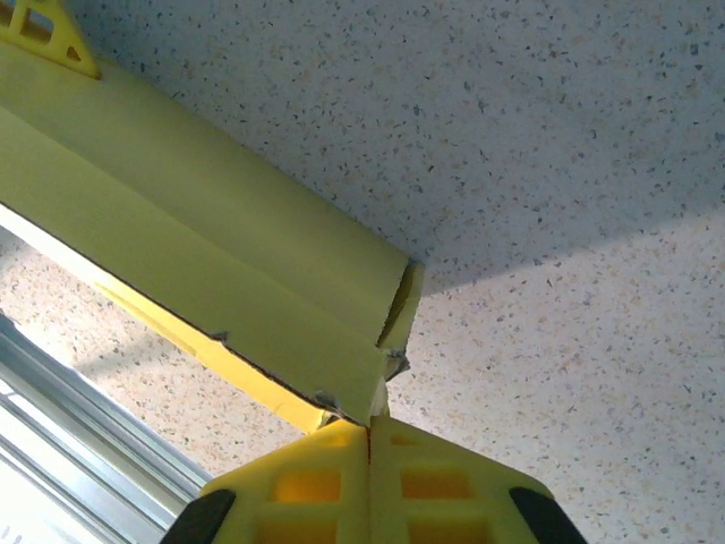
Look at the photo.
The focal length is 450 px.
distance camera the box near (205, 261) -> 104 millimetres
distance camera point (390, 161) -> 229 millimetres
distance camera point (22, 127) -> 110 millimetres
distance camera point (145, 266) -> 92 millimetres
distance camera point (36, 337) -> 294 millimetres
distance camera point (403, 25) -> 216 millimetres
